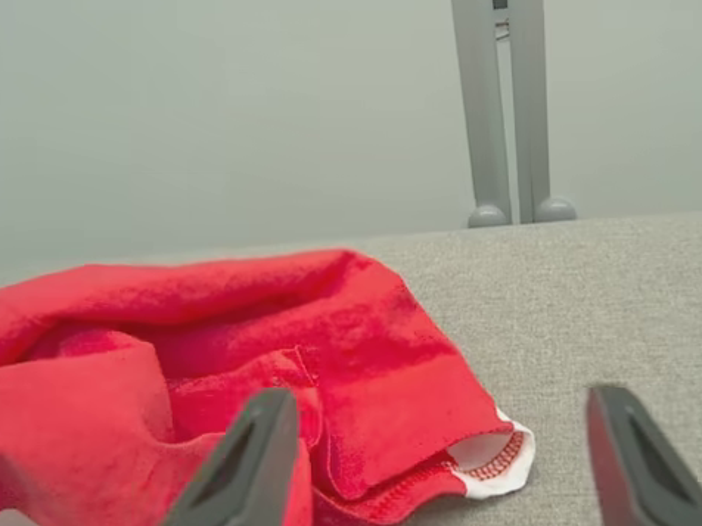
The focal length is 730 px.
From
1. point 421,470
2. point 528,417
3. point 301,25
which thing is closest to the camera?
point 421,470

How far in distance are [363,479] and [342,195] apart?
561mm

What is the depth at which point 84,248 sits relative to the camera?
872 mm

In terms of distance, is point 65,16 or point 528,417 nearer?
point 528,417

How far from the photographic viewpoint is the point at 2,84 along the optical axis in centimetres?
79.5

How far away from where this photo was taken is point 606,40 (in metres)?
0.658

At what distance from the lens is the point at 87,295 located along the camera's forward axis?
0.869ft

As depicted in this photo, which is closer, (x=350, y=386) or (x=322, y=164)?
(x=350, y=386)

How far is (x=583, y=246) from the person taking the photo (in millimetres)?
389

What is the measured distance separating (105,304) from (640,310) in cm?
22.1

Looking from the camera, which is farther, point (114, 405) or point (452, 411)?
point (452, 411)

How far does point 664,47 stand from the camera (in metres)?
0.649

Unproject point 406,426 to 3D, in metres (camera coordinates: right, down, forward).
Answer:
(0.020, 0.058, 0.253)

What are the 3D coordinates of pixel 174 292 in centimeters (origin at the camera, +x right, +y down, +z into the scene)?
(-6.5, 1.2, 28.0)

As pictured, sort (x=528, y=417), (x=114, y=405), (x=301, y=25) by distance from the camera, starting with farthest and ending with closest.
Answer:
(x=301, y=25), (x=528, y=417), (x=114, y=405)

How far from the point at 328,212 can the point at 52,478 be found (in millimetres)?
613

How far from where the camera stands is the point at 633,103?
677 millimetres

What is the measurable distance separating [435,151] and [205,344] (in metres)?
0.492

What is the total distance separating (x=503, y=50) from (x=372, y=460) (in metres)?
0.532

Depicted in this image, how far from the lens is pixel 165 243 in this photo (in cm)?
84.9

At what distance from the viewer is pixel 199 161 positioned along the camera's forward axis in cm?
79.2

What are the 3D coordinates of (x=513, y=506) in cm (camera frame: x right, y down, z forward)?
(5.4, 8.0, 22.9)

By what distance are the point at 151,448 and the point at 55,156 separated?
0.694 metres
